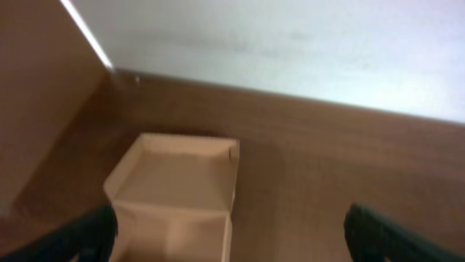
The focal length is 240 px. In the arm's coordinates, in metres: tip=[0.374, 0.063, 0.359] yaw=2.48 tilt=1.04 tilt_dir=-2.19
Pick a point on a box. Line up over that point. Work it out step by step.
Box: pixel (170, 183)
Spot straight below the gripper: below the picture
Offset right in the picture ≈ -0.156 m
Offset up in the picture ≈ 0.159 m
Picture right, in the arm's axes = (cos(yaw), sin(yaw)) = (cos(2.48), sin(2.48)) = (-0.789, 0.614)
Picture up, in the arm's axes = (-sin(yaw), cos(yaw)) = (-0.614, -0.789)
Move = offset right × picture right + offset up × picture up = -0.156 × (-0.789, 0.614) + 0.159 × (-0.614, -0.789) = (0.025, -0.221) m
Goal = tip + move = (0.374, 0.063) + (0.025, -0.221) = (0.399, -0.158) m
Length of the move = √(0.025² + (-0.221)²) = 0.222 m
Lined up before moving (within 0.02 m)? 0.222 ≥ 0.02, so no
